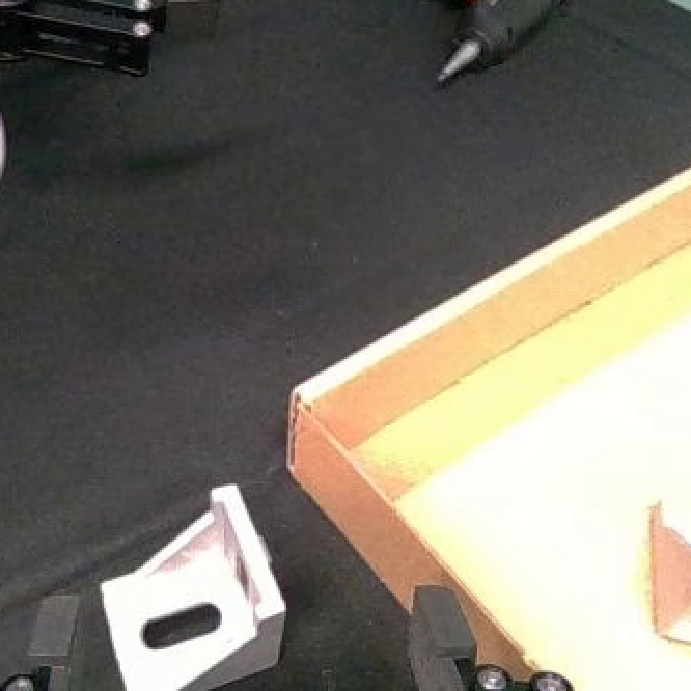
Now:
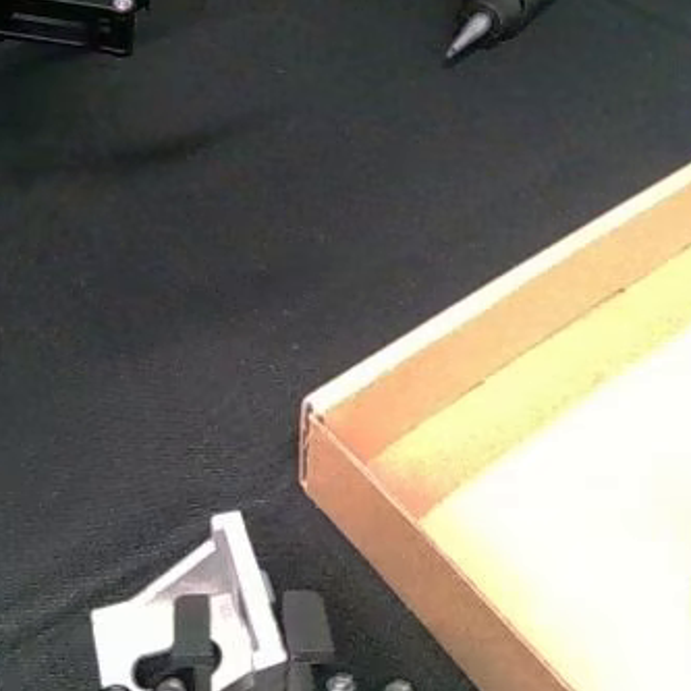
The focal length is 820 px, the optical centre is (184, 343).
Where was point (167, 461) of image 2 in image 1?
[167, 444]
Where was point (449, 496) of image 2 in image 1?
[423, 482]
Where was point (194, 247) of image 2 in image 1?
[197, 251]
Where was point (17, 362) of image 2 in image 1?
[32, 350]
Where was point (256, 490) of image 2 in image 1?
[247, 473]
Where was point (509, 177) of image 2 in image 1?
[491, 195]
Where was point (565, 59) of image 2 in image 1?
[549, 85]
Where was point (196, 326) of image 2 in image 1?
[197, 323]
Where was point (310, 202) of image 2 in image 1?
[306, 212]
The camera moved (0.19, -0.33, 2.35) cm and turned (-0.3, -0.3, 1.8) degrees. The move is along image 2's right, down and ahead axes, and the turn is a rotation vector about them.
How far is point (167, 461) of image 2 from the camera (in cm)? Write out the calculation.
In image 1: (167, 444)
Lens distortion: small
Without the rotation = (167, 444) rotated by (0.3, 0.3, -1.8) degrees = (174, 440)
Disparity in y = 440 - 461 = -21 px
Pixels from centre = 440 - 343 = 97 px
Depth = (focal length * move down - pixels from centre * move ahead) / disparity = (820 * (-0.33) - 97 * 2.35) / (-21) = (-270.6 - 227.95) / (-21) = -498.55 / (-21) = 23.7 cm
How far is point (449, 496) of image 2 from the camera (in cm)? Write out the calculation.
In image 1: (423, 482)
Lens distortion: small
Without the rotation = (423, 482) rotated by (0.3, 0.3, -1.8) degrees = (432, 470)
Disparity in y = 470 - 496 = -26 px
Pixels from centre = 470 - 343 = 127 px
Depth = (focal length * move down - pixels from centre * move ahead) / disparity = (820 * (-0.33) - 127 * 2.35) / (-26) = (-270.6 - 298.45) / (-26) = -569.05 / (-26) = 21.9 cm
